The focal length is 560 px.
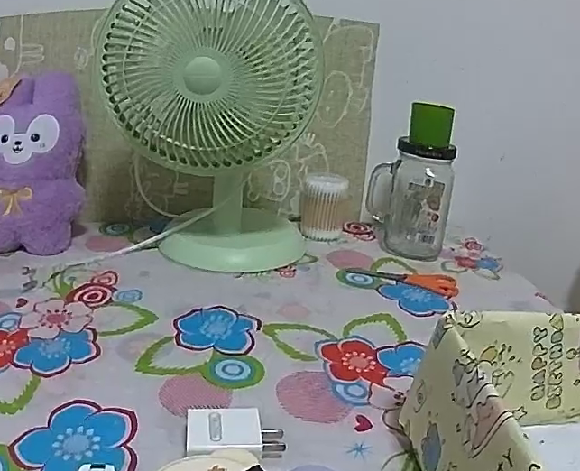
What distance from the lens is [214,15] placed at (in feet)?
1.542

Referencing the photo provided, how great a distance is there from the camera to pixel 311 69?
0.506 meters

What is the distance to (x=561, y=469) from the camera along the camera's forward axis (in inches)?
12.65

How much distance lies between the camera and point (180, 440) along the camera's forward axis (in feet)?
1.105

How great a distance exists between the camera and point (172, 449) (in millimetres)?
328

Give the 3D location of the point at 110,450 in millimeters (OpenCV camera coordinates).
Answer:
(-113, 135, 320)

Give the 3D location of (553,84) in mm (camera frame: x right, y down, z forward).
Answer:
(416, -250, 788)

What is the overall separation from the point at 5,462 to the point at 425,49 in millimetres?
704

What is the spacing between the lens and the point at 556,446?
0.343 m

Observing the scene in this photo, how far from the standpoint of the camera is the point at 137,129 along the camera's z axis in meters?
0.526

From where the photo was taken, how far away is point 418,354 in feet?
1.535

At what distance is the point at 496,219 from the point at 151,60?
597 millimetres

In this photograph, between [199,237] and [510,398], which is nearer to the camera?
[510,398]

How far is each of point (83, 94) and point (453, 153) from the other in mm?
460

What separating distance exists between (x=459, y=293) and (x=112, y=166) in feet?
1.508

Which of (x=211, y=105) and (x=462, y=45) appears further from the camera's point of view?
(x=462, y=45)

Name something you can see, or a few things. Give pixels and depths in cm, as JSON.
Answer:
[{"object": "flowery tablecloth", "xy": [77, 348], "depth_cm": 43.0}, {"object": "green fan", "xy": [212, 105], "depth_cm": 49.6}]

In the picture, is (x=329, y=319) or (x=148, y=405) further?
(x=329, y=319)
